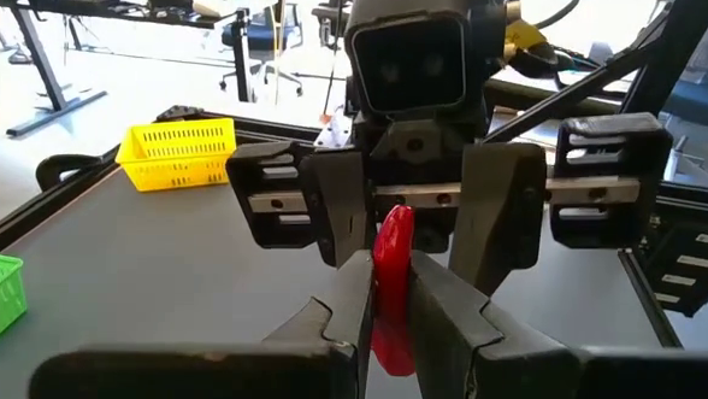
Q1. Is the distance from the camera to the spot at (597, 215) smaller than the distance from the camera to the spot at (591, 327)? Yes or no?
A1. yes

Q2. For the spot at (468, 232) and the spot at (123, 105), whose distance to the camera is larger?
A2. the spot at (123, 105)

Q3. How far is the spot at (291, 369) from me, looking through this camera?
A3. 1.3 inches

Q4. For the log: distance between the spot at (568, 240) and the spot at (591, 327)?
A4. 11.9 inches

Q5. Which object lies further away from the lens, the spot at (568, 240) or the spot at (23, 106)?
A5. the spot at (23, 106)

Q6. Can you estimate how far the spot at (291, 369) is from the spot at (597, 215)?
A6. 6.6 inches

